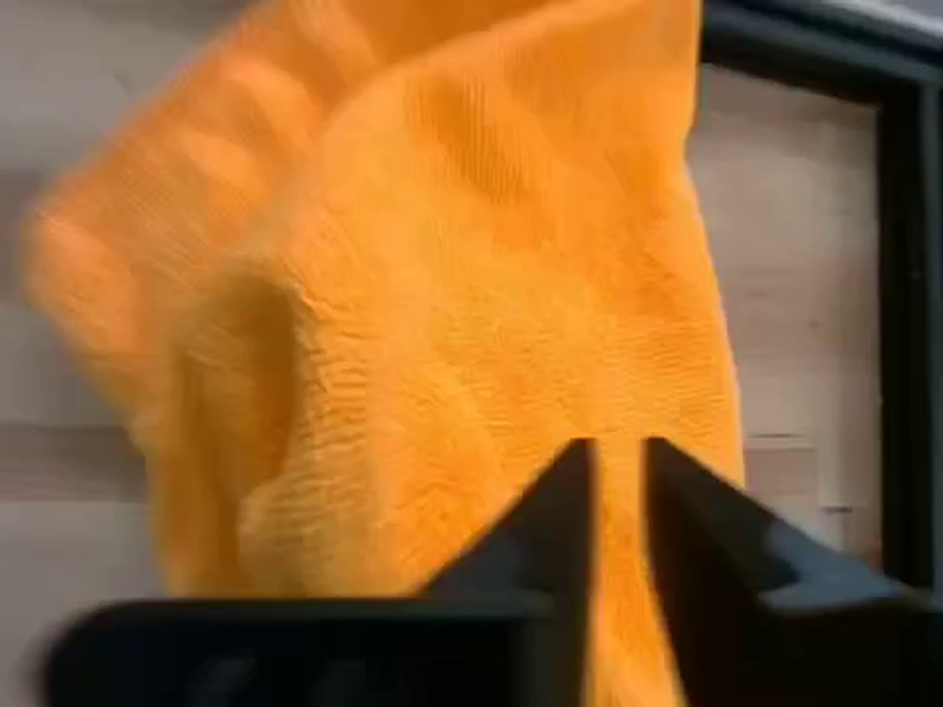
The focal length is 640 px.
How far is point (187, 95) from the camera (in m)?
0.147
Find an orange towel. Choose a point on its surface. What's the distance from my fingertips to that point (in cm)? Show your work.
Where the fingertips would meet: at (627, 464), depth ≈ 10.9 cm
Orange towel: at (368, 262), depth ≈ 13.9 cm
Ahead = object depth - fingertip depth = 13.9 - 10.9 = 3.0 cm
Right of the fingertips ≈ -5.4 cm
Down from the fingertips ≈ -3.9 cm
Total distance = sqrt(ahead^2 + right^2 + down^2) = sqrt(3.0^2 + (-5.4)^2 + (-3.9)^2) = 7.3 cm
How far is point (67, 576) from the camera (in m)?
0.145
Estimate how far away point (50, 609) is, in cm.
14.3
